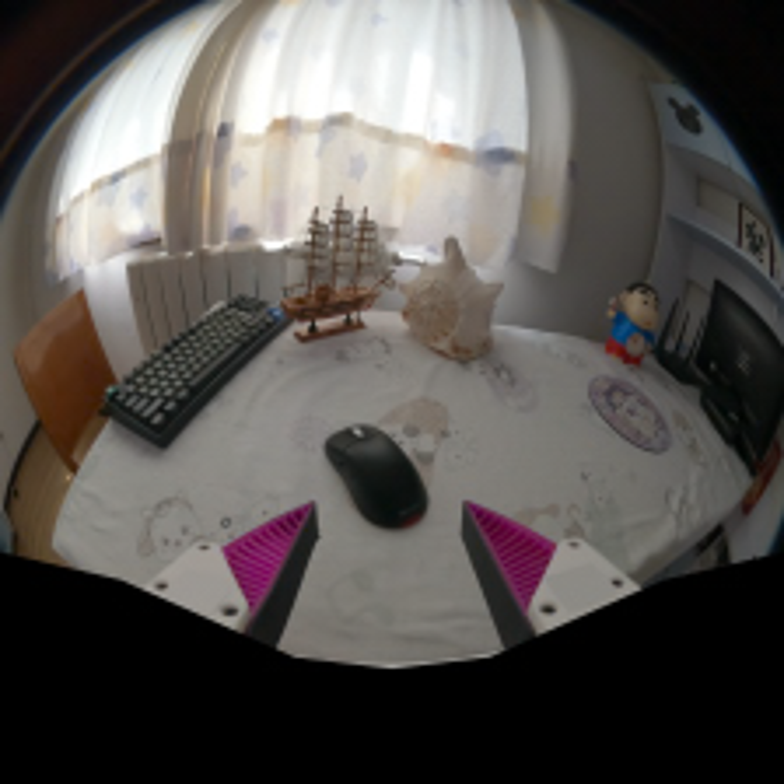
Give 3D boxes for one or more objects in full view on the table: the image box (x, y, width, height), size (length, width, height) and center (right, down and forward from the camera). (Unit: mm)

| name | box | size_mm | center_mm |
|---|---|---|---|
| black computer mouse | [326, 424, 101, 104] | [111, 57, 32] | [-17, 77, 279] |

